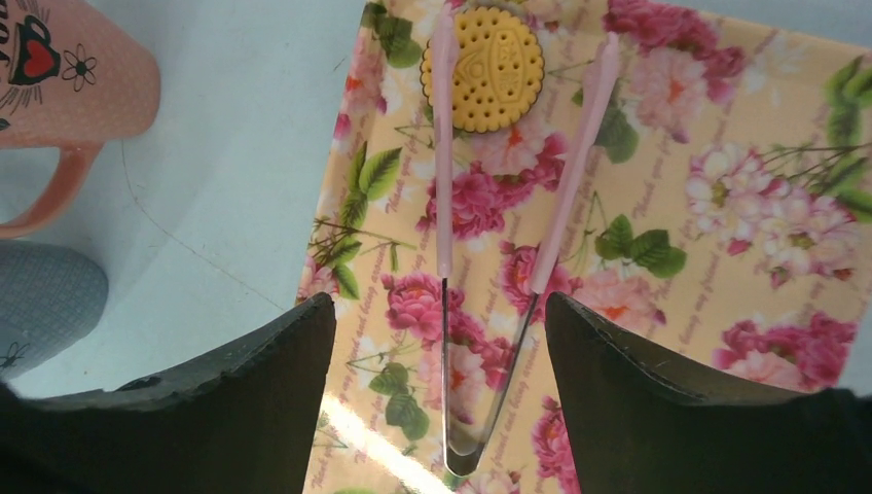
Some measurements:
> If you average the pixel positions of the round scalloped biscuit near (501, 66) and the large pink-orange mug near (80, 76), is the result to the left or right of the round scalloped biscuit near (501, 66)?
left
> To get the large pink-orange mug near (80, 76) sliding toward the round scalloped biscuit near (501, 66), which side of it do I hit, left or right, camera view?
left
> The floral tray near (719, 234) lands on which side, right or left, if the image is flipped top-to-bottom?
right
